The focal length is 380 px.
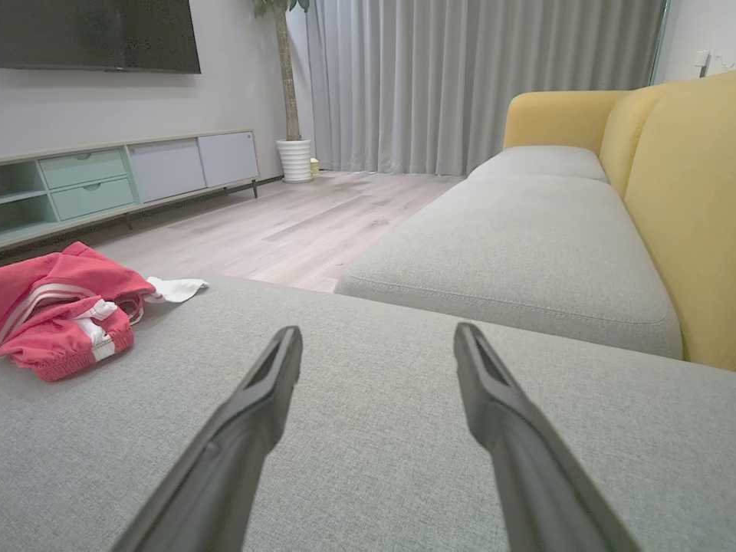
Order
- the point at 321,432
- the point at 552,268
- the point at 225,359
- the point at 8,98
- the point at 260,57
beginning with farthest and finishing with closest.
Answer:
the point at 260,57, the point at 8,98, the point at 552,268, the point at 225,359, the point at 321,432

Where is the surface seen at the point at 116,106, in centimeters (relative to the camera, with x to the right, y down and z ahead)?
(-154.2, -103.7, 237.9)

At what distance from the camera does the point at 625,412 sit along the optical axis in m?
0.28

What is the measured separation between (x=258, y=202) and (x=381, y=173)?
151.6 cm

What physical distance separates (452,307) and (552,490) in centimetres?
55.2

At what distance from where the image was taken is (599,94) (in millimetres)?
2385

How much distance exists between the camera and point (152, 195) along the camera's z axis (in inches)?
89.46

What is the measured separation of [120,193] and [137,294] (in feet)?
6.58

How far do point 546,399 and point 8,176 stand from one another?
8.044ft

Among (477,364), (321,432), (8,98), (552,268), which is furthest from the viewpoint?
(8,98)

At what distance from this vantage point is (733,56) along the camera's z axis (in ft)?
4.59

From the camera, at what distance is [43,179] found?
1.75m

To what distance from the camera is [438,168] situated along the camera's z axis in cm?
383.9

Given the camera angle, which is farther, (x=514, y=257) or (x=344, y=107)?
(x=344, y=107)

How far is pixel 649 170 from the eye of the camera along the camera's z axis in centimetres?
102.9

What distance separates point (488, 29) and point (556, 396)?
149.27 inches

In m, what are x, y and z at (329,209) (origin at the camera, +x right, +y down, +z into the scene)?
(-0.263, -0.448, 2.624)

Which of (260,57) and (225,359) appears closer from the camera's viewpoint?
(225,359)

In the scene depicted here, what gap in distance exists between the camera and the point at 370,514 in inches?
8.54

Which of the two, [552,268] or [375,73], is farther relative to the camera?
[375,73]

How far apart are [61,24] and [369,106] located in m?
2.56

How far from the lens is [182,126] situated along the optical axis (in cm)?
280.1

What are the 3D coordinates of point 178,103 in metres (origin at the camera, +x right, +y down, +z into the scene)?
(-1.336, -1.210, 2.748)
